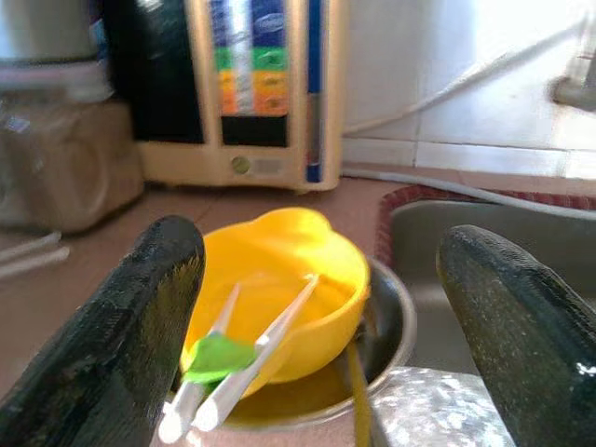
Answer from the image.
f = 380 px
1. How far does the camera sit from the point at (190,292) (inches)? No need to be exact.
approximately 4 inches
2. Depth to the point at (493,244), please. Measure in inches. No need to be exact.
approximately 3 inches
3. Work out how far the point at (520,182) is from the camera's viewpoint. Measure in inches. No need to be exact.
approximately 19 inches
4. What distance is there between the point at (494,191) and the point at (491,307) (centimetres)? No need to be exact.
approximately 43 centimetres
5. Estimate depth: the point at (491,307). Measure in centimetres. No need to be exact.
approximately 8 centimetres
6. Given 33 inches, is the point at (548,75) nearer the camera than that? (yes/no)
yes
